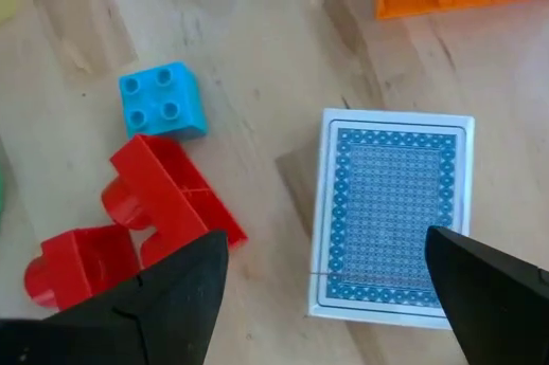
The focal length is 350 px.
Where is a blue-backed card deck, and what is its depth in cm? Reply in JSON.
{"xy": [392, 212], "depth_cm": 14.7}
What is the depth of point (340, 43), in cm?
17.3
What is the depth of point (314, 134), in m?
0.171
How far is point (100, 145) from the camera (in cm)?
18.0
